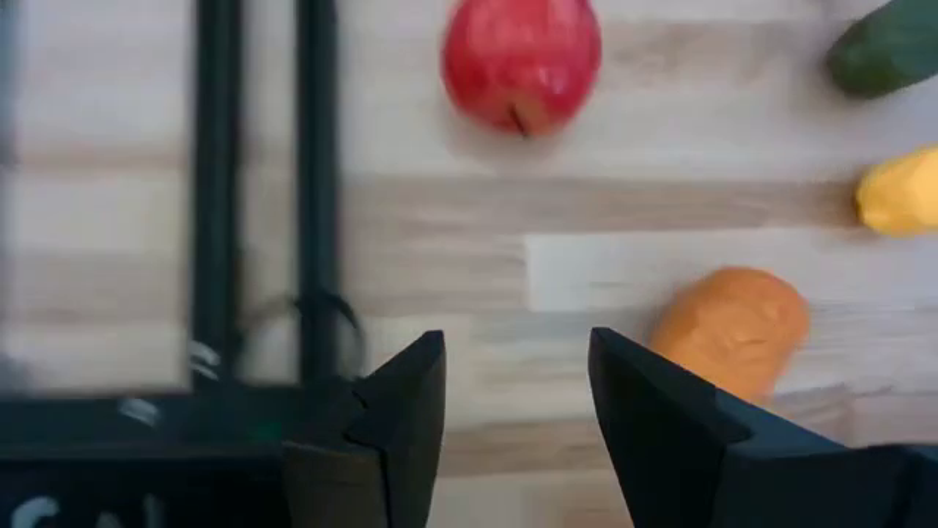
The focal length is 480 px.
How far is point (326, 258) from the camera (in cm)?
25.3
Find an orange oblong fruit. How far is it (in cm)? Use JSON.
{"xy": [730, 332], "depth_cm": 22.3}
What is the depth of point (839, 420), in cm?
27.2
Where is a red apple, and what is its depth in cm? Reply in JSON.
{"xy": [522, 49], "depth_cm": 21.6}
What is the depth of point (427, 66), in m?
0.285
